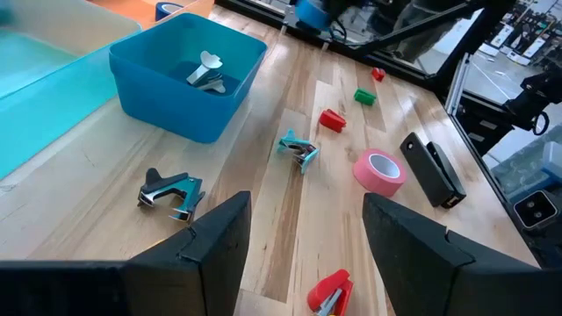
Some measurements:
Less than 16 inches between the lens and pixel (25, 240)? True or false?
true
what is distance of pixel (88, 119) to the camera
28 centimetres
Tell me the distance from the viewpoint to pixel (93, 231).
21 centimetres
